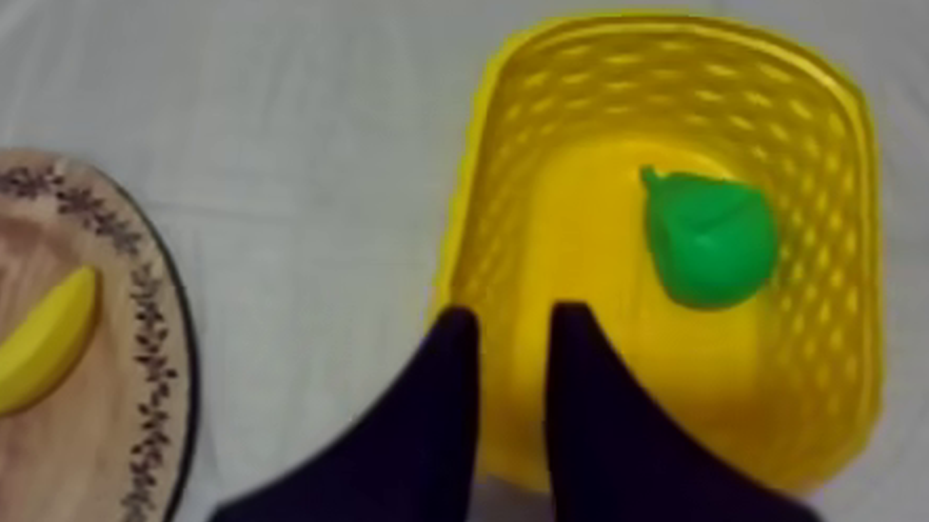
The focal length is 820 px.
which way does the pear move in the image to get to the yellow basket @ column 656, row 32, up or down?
up

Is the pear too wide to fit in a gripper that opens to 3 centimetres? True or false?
true

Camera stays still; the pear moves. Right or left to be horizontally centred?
left

